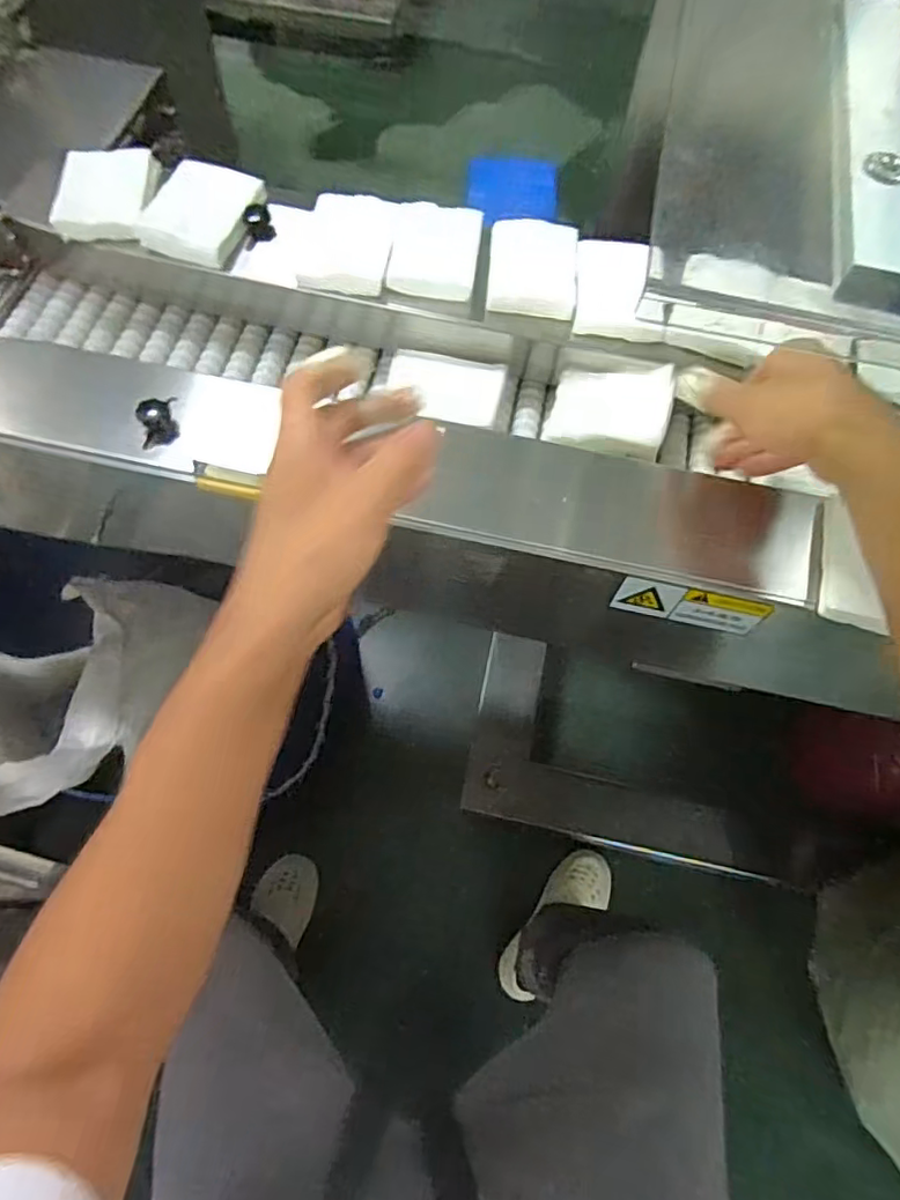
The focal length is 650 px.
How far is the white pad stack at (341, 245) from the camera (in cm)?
56.8
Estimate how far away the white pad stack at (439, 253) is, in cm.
56.2
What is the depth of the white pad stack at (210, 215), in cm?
57.7
